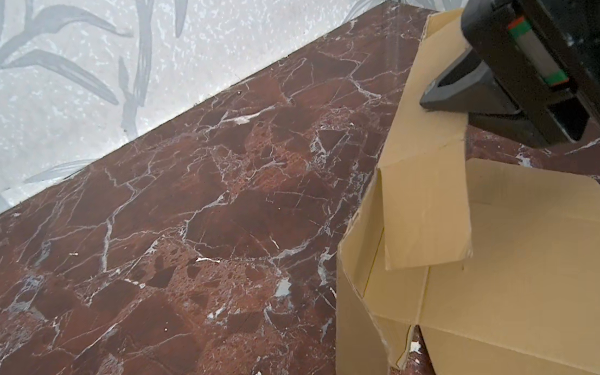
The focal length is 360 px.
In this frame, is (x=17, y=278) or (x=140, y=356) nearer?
(x=140, y=356)

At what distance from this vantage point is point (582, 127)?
0.157 m

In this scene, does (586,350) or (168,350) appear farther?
(168,350)

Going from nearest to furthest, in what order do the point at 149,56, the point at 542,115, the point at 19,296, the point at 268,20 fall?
the point at 542,115 → the point at 19,296 → the point at 149,56 → the point at 268,20

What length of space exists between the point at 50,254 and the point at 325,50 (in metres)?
0.522

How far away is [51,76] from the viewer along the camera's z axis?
510mm

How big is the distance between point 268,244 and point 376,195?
0.650ft

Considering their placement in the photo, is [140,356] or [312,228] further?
[312,228]

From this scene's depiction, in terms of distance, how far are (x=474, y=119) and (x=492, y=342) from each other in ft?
0.522

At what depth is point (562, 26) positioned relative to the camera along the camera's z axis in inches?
4.89

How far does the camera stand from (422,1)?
0.790 m

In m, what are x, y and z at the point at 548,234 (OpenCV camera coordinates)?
(0.216, 0.039, 0.317)

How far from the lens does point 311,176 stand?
17.57 inches

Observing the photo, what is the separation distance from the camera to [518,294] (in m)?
0.280

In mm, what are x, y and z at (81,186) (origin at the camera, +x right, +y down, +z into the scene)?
(-304, 0, 508)

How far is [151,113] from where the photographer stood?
612mm

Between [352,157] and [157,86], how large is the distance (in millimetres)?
350

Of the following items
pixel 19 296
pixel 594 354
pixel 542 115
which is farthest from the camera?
pixel 19 296

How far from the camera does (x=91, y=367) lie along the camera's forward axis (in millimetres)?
314

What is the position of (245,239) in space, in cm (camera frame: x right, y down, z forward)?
(-5.9, 5.3, 39.1)

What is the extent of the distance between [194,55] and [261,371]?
500 mm

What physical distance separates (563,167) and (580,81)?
0.315 meters

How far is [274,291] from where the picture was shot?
13.38 inches
